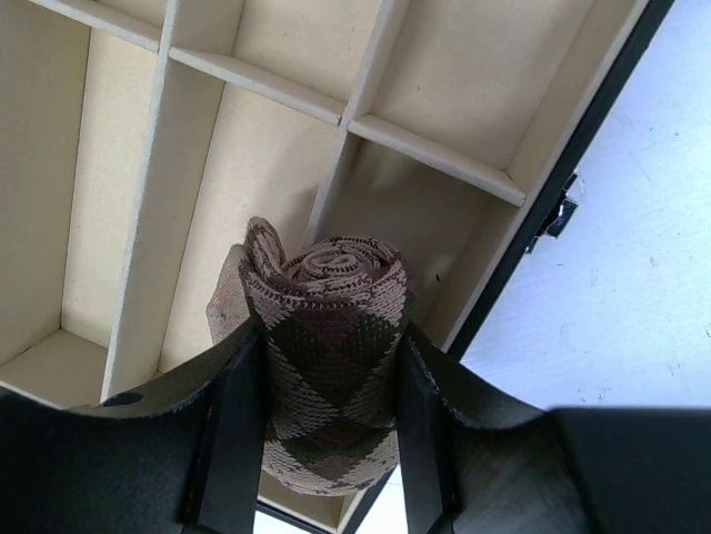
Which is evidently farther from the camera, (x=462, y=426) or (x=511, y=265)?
(x=511, y=265)

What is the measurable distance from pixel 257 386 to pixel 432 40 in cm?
13.3

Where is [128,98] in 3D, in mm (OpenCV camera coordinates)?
(-94, -71, 179)

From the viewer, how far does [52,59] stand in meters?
0.16

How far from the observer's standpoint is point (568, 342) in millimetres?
192

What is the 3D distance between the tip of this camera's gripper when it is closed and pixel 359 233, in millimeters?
48

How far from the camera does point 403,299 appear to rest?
0.12 m

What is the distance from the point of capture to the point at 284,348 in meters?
0.11

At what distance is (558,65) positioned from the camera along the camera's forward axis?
14.9cm

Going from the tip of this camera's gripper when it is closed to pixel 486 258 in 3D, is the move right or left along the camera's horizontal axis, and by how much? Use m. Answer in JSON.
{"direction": "right", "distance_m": 0.049}

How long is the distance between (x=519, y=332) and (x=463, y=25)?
0.13 m

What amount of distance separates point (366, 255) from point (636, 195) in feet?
0.37

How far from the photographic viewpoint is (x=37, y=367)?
0.21 m

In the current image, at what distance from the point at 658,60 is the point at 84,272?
259 mm

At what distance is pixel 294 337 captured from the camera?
0.367 ft

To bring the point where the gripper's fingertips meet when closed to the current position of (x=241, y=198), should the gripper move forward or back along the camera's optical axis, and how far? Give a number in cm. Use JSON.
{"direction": "forward", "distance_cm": 3.7}

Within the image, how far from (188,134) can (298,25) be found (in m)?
0.06

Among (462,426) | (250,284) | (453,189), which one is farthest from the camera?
(453,189)

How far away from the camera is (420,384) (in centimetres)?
9.4

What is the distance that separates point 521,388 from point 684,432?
18.3 centimetres

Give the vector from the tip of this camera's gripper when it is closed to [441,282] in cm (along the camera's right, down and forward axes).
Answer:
(4.3, -1.2, 3.7)

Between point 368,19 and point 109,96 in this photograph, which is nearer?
point 368,19

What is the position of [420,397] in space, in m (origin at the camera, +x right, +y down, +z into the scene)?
(0.013, 0.025, 0.086)

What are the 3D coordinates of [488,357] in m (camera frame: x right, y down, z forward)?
(0.062, 0.041, 0.202)

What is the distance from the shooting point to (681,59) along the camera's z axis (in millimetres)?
146

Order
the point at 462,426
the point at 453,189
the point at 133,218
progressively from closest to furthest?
1. the point at 462,426
2. the point at 133,218
3. the point at 453,189

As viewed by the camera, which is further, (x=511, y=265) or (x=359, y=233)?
(x=359, y=233)
